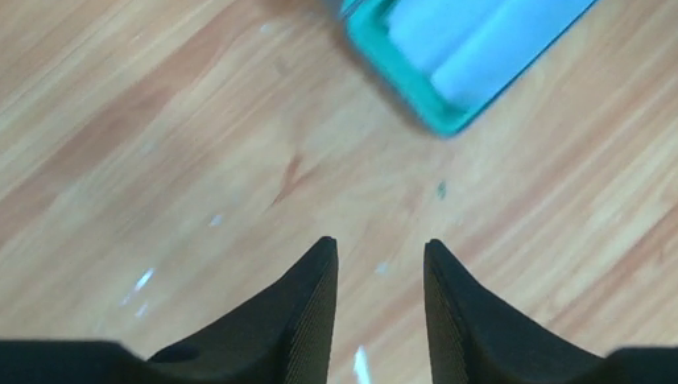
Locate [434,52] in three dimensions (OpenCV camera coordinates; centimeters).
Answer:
(4.1, -5.9, 23.8)

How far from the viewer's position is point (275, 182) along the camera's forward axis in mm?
245

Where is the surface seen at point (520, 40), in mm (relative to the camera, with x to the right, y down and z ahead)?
(78, -65, 239)

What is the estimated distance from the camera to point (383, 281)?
25.6cm

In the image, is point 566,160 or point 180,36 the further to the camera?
point 566,160

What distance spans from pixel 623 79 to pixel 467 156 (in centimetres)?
8.4

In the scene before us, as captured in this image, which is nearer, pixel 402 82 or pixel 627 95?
pixel 402 82

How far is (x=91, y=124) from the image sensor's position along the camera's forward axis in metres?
0.234

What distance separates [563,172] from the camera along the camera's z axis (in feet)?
0.850

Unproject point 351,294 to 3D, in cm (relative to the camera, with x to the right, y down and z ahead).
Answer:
(0.6, 4.6, 25.5)

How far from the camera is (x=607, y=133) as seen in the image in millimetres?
259

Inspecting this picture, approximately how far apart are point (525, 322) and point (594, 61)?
0.203 meters

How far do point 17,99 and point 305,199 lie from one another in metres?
0.119

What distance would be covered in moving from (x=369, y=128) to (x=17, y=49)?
14.2 centimetres

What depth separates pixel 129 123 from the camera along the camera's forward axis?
236 mm

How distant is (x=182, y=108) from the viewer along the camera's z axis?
0.777 ft

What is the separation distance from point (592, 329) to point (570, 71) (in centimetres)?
12.5

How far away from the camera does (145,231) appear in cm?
24.2

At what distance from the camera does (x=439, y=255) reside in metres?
0.128
